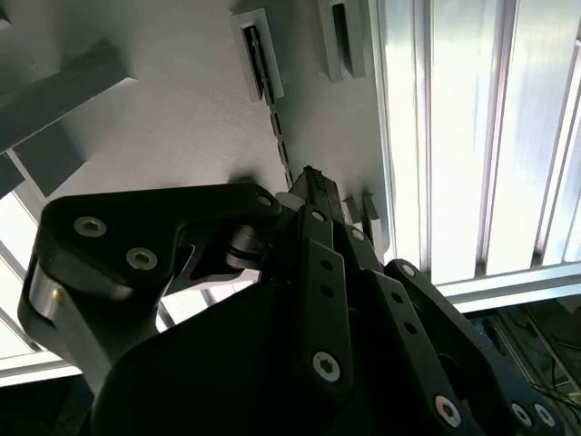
The camera depth at the point at (221, 153) is twenty centimetres.
The camera sees the point at (276, 113) at a depth of eighteen centimetres.
The point at (415, 273) and the point at (152, 173) sit about fifteen centimetres from each other.
Comparing the point at (215, 206) and the point at (437, 135), the smaller distance from the camera belongs to the point at (215, 206).
The point at (152, 173) lies at roughly twenty centimetres from the camera.
The point at (276, 113) lies at a distance from the point at (437, 135) of about nine centimetres.
